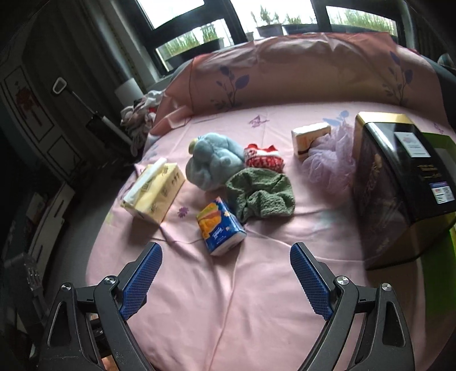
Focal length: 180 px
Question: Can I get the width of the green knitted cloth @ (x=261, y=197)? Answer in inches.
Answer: Roughly 3.9 inches.

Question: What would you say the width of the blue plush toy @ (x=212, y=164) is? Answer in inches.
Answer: roughly 4.1 inches

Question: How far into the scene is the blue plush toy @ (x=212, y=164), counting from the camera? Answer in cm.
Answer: 27.6 centimeters.

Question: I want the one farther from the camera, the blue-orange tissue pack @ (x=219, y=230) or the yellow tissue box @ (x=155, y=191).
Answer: That's the yellow tissue box.

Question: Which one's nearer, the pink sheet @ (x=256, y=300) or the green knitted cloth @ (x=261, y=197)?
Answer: That would be the pink sheet.

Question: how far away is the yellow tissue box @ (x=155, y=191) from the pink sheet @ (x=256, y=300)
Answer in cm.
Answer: Straight line: 24.0 centimeters.

